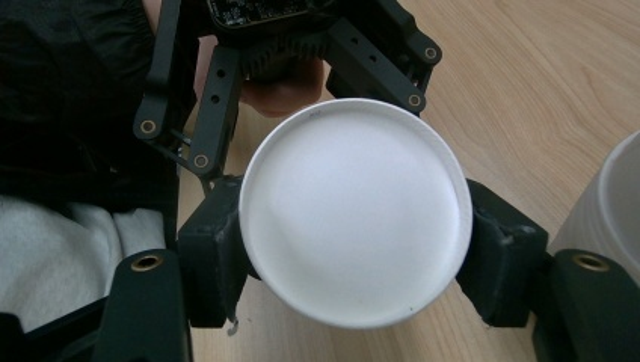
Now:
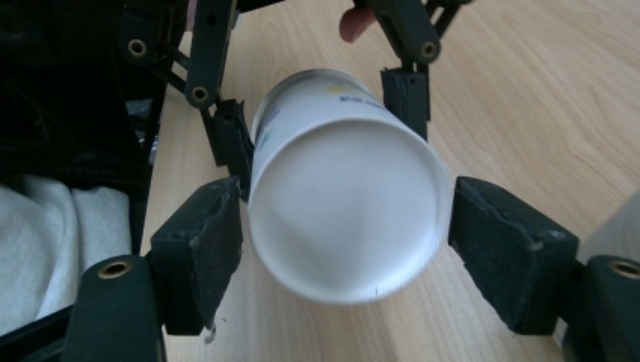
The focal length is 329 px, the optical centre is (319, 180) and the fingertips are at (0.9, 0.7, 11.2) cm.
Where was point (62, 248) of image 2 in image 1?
[110, 267]
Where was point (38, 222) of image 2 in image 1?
[87, 245]
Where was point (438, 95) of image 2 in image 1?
[432, 93]
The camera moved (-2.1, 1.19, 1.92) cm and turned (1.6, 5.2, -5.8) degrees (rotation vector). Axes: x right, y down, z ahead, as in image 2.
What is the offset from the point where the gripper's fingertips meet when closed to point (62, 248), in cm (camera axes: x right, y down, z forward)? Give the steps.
In image 1: (110, 267)
Lens distortion: small
Without the rotation = (110, 267) rotated by (-1.6, -5.2, 5.8) degrees = (55, 258)
Parallax in y = 258 - 248 = 10 px
Pixels from centre = 258 - 180 = 78 px
Depth = (focal length * move down - pixels from centre * move ahead) / parallax = (329 * 1.19 - 78 * 1.92) / 10 = (391.51 - 149.76) / 10 = 241.75 / 10 = 24.2 cm
Right of the camera: about -19.1 cm
Down from the camera: about 5.0 cm
Offset = (right, down, depth) - fingertips = (-19.1, 5.0, 24.2) - (0.9, 0.7, 11.2) = (-20.0, 4.3, 13.0) cm
Between the fingers? no
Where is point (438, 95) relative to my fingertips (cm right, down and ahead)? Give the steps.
In image 1: (432, 93)
Lens distortion: small
Without the rotation = (432, 93) rotated by (-1.6, -5.2, 5.8) degrees = (406, 115)
Parallax in x = 406 - 438 = -32 px
Pixels from centre = 406 - 319 = 87 px
Depth = (focal length * move right - pixels from centre * move ahead) / parallax = (329 * (-2.1) - 87 * 1.92) / (-32) = (-690.9 - 167.04) / (-32) = -857.94 / (-32) = 26.8 cm
Right of the camera = (x - centre x) * depth / focal length = (438 - 319) * 26.8 / 329 = 9.7 cm
Down from the camera = (y - centre y) * depth / focal length = (95 - 180) * 26.8 / 329 = -6.9 cm
Offset = (right, down, depth) - fingertips = (9.7, -6.9, 26.8) - (0.9, 0.7, 11.2) = (8.8, -7.6, 15.6) cm
Between the fingers? no
